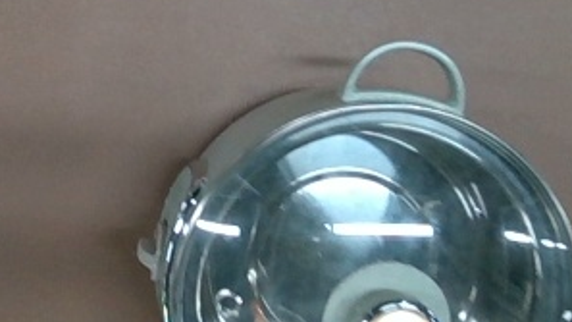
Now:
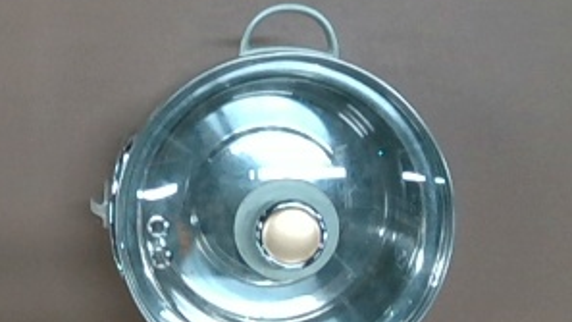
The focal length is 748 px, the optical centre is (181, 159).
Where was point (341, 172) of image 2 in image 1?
[429, 232]
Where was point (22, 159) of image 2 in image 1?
[52, 174]
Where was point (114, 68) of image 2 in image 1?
[172, 78]
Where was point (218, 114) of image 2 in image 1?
[296, 153]
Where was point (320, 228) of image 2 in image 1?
out of view
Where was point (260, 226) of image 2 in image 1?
out of view
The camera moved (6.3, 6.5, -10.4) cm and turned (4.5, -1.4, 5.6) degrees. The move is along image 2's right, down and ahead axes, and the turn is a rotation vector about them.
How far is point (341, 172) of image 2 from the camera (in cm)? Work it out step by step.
Match in image 1: (429, 232)
Lens distortion: small
Corrected for the turn = (429, 232) rotated by (-4.5, 1.4, -5.6) degrees = (461, 267)
Disparity in x = 461 - 341 = 120 px
Pixels from centre = 461 - 181 = 280 px
Depth = (focal length * move right - pixels from centre * move ahead) / disparity = (748 * 6.3 - 280 * (-10.4)) / 120 = (4712.4 - (-2912)) / 120 = 7624.4 / 120 = 63.5 cm
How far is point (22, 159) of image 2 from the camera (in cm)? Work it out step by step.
Match in image 1: (52, 174)
Lens distortion: small
Corrected for the turn = (52, 174) rotated by (-4.5, 1.4, -5.6) degrees = (75, 244)
Disparity in y = 244 - 159 = 85 px
Pixels from centre = 244 - 159 = 85 px
Depth = (focal length * move down - pixels from centre * move ahead) / disparity = (748 * 6.5 - 85 * (-10.4)) / 85 = (4862 - (-884)) / 85 = 5746 / 85 = 67.6 cm
